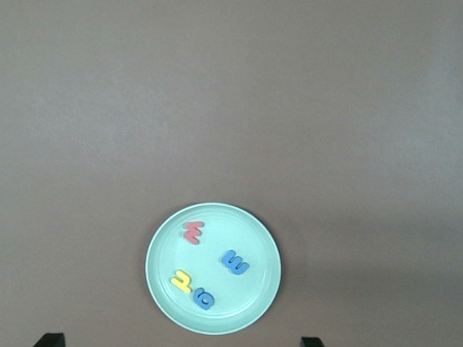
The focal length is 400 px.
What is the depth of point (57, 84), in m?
0.591
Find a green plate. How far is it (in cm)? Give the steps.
Location: (213, 262)
Opposite edges: (145, 268), (280, 268)
Size in pixels = 280 - 145 = 135 px
Physical size ≈ 19.8 cm
Depth = focal length × physical size / size in pixels = 400 × 19.8 / 135 = 58.7 cm
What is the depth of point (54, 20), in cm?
58.1
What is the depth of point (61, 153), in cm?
60.3
